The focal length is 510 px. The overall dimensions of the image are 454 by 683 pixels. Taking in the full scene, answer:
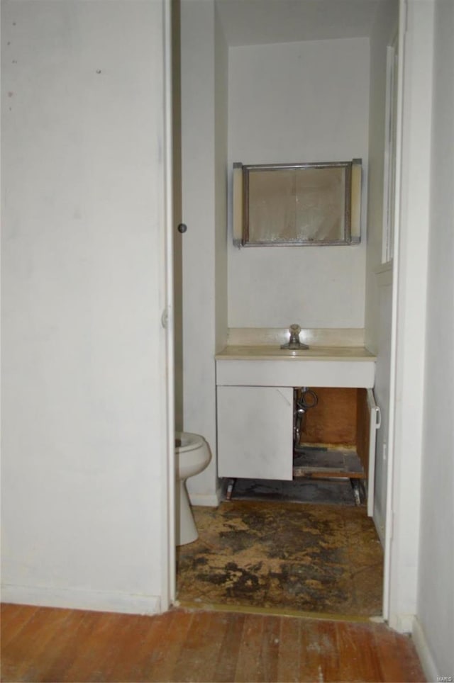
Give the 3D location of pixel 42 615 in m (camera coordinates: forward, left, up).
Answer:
(1.83, 0.66, -0.99)

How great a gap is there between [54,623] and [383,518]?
1465 millimetres

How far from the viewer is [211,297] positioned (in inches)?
110

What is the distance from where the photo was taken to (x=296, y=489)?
3.09 m

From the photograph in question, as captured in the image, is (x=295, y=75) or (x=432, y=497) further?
(x=295, y=75)

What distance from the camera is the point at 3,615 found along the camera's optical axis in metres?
1.84

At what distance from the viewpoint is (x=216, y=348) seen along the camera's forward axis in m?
2.88

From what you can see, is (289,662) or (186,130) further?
(186,130)

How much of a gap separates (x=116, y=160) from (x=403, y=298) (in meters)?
1.08

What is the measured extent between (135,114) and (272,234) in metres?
1.62

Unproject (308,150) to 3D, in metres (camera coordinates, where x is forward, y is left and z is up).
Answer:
(3.21, -0.51, 1.20)

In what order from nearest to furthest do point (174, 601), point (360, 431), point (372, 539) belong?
point (174, 601) < point (372, 539) < point (360, 431)

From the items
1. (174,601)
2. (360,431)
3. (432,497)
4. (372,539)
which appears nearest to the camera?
(432,497)

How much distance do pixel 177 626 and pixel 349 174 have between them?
8.60ft

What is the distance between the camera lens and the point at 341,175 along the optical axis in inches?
125

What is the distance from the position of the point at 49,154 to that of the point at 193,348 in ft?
4.34

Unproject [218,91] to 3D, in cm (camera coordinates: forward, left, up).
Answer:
(289, 5, 142)

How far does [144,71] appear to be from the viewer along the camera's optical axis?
1.73 m

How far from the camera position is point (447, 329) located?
142 centimetres

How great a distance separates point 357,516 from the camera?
2703 mm

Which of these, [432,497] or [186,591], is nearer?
[432,497]

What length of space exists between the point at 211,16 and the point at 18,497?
253 cm

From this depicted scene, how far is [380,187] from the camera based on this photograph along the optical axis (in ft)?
8.72
